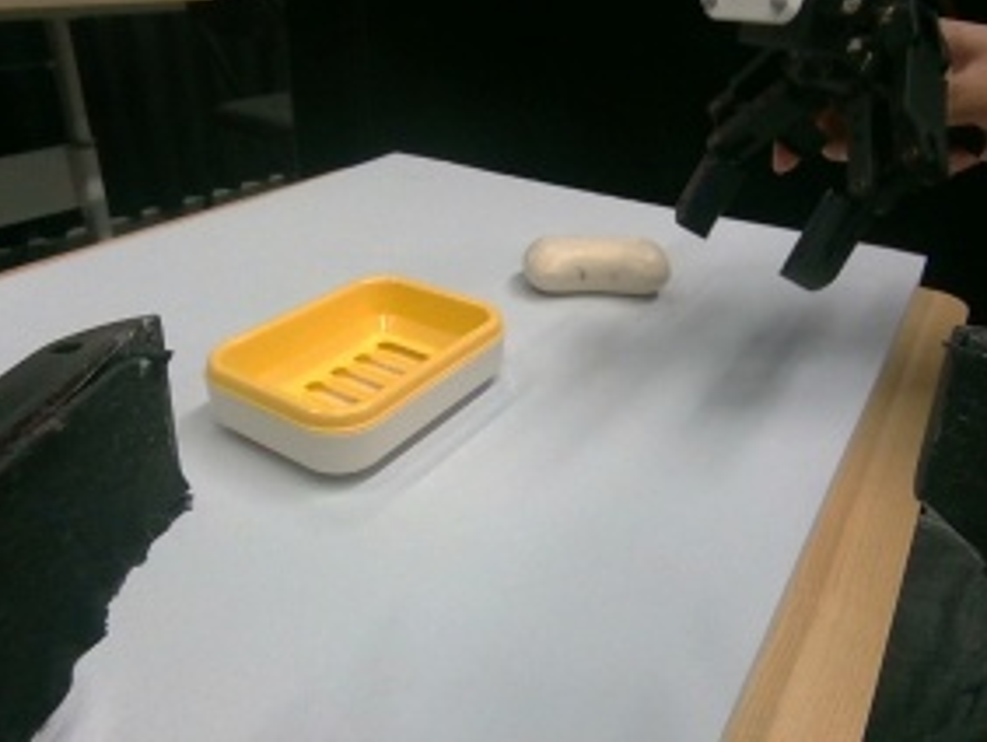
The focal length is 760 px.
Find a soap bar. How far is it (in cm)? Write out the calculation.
Location: (572, 264)
Edges: (526, 266), (666, 266)
Size in the image = 666 − 526 = 140 px
Real size ≈ 8.8 cm
Distance from the camera = focal length × real size ÷ size in the image = 760 × 8.8 ÷ 140 = 47.8 cm
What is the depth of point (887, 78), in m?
0.317
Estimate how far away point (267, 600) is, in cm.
26.1
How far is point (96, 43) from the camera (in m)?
1.810
